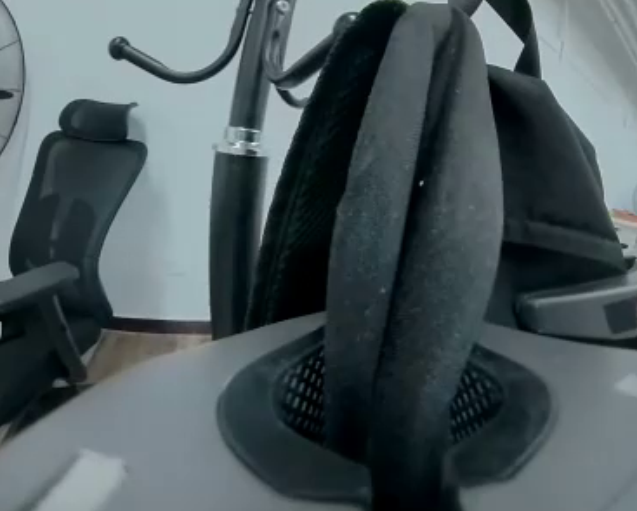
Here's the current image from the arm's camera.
[request] How far does the point at column 205, row 13 sit from the shoulder strap at column 407, row 249? Reply in plain English.
[reply] The actual distance between the shoulder strap at column 407, row 249 and the point at column 205, row 13 is close to 48.2 inches.
[request] Say the depth of the point at column 188, row 106. Reply in plain English.
[reply] In camera coordinates, the point at column 188, row 106 has a depth of 35.0 inches.
[request] Estimate the camera's range to the point at column 188, row 126. Reply in plain English.
[reply] The point at column 188, row 126 appears at a camera distance of 36.3 inches.
[request] the point at column 389, row 360 further from lens than the point at column 205, row 13
[reply] No.
